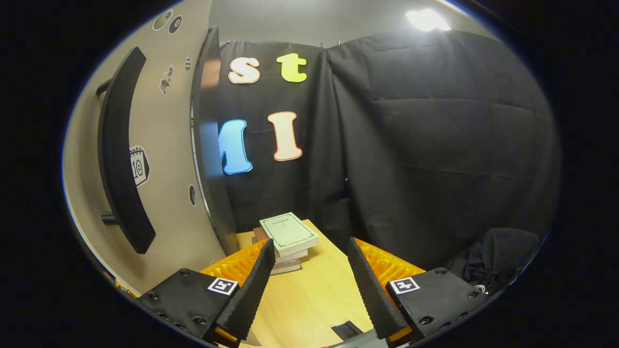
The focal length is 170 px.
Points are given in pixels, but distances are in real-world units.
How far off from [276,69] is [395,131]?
813 mm

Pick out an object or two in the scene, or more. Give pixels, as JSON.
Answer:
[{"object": "cabinet door", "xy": [148, 153]}]

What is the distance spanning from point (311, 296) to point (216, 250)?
365mm

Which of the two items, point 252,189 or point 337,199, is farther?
point 337,199

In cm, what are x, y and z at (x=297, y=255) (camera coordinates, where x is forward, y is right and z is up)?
(56.9, -4.8, -35.2)

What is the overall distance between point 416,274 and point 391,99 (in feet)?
2.909

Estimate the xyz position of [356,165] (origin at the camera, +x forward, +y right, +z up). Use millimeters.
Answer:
(927, 270, 56)

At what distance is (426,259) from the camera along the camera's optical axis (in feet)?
2.178

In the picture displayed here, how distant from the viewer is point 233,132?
75.0 centimetres

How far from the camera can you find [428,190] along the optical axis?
65.8cm

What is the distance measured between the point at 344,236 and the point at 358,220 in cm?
20.2

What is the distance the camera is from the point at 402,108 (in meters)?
0.677

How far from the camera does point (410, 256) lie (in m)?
0.739

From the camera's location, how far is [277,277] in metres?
0.511

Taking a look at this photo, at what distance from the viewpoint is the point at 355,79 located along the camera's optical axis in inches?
32.47

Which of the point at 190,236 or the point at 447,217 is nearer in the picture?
the point at 190,236

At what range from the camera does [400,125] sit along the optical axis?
0.708 m

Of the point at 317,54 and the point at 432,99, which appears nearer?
the point at 432,99
